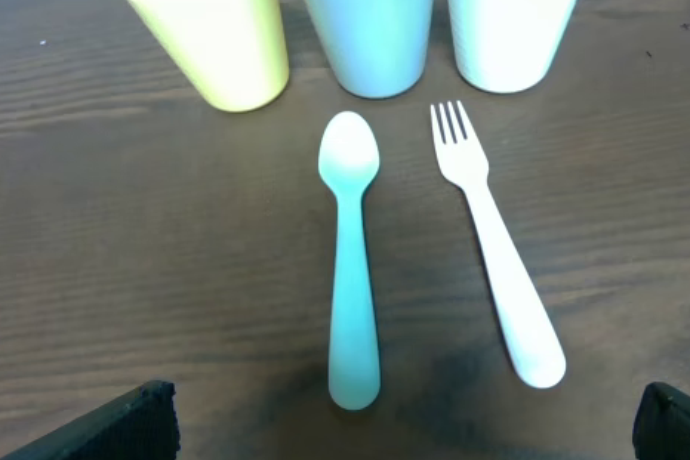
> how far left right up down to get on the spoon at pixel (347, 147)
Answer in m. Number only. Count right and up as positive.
(-0.028, +0.001)
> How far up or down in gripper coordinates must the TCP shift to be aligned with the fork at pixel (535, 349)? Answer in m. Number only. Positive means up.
-0.060
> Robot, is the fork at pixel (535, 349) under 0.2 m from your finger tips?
Yes
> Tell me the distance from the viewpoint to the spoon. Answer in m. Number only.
0.265
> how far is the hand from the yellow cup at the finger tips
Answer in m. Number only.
0.214
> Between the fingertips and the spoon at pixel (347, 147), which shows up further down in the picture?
The fingertips
